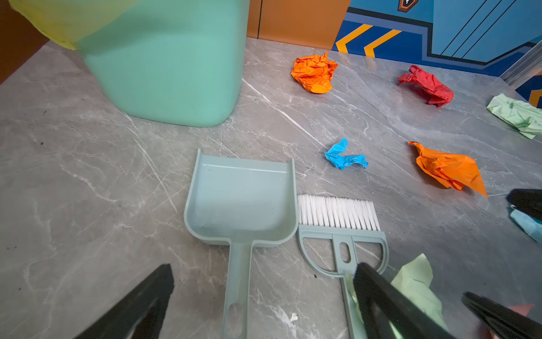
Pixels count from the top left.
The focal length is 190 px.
To carry the dustpan lip at column 217, row 240 over to the small blue scrap at column 341, row 161, should the arm head toward the right side of the frame? -> Yes
Suppose the frame gets spun around a half turn. Would the small blue scrap at column 341, row 161 then be to the right or left of the dustpan lip at column 217, row 240? -> Left
After exchanging the positions of the small blue scrap at column 341, row 161 and the dustpan lip at column 217, row 240, would the camera see the dustpan lip at column 217, row 240 as the nearer of the two? -> No
If a sensor reports each object's distance from the lens in meters, which reading would be lower, the small blue scrap at column 341, row 161 or the dustpan lip at column 217, row 240? -> The dustpan lip
